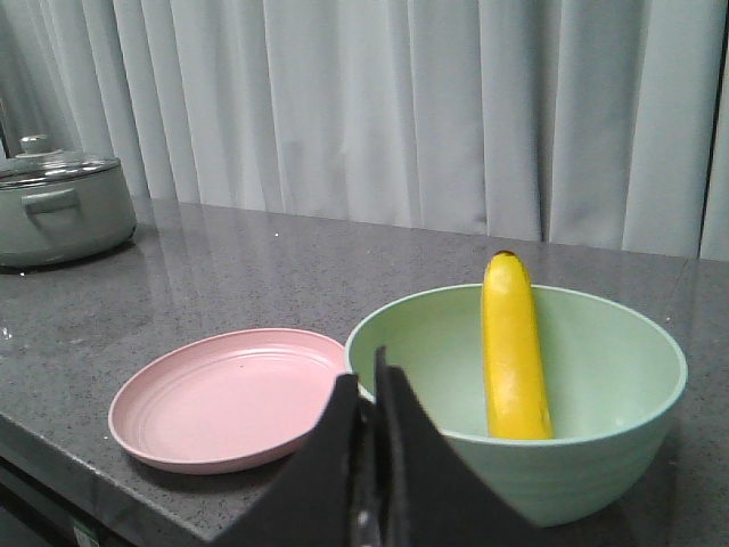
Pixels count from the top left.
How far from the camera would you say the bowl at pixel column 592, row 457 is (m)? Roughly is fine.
0.27 m
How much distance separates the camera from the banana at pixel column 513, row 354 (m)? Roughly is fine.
0.38 m
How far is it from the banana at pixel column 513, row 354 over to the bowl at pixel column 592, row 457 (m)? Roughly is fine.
0.12 m
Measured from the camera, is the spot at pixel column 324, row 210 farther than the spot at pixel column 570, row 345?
yes
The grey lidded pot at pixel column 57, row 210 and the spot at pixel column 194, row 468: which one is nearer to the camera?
the spot at pixel column 194, row 468
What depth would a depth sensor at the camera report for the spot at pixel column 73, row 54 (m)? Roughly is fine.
1.38 m
